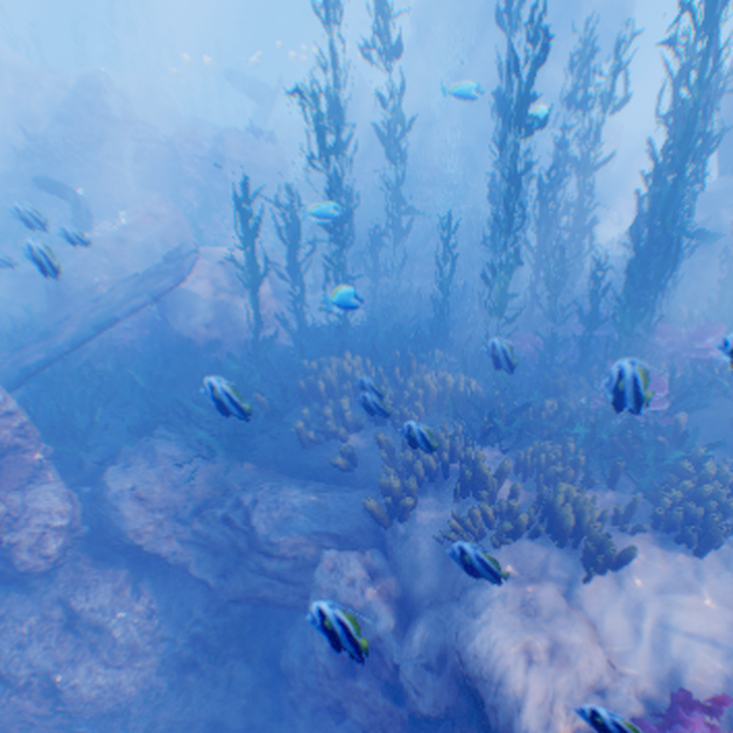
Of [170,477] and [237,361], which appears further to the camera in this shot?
[237,361]

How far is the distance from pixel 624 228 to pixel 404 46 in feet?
73.4

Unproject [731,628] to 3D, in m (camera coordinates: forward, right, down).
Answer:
(7.67, 4.76, 3.40)

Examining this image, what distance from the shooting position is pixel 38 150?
1057 inches

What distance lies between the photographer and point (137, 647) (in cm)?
1108

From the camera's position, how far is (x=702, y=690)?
6822mm

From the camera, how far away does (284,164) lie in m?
26.4

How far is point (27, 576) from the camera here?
10.7 meters

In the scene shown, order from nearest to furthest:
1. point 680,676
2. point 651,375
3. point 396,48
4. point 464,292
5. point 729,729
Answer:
1. point 729,729
2. point 680,676
3. point 651,375
4. point 396,48
5. point 464,292

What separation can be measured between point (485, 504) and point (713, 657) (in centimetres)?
351

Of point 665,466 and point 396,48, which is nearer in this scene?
point 665,466

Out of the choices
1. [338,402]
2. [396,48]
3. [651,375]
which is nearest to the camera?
[651,375]

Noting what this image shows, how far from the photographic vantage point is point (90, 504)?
11.6 m

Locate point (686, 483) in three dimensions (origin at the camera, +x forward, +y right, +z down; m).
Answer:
(9.40, 4.88, 1.78)

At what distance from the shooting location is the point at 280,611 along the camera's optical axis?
11529mm

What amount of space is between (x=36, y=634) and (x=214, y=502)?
3407 mm

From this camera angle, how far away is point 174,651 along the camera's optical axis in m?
11.2

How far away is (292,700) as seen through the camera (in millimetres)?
10621

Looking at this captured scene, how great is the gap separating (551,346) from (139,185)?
726 inches

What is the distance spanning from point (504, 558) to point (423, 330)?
302 inches

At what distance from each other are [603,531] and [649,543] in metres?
0.72

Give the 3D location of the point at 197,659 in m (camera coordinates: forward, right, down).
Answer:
(11.36, -2.92, 5.14)

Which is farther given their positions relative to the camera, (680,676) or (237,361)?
(237,361)
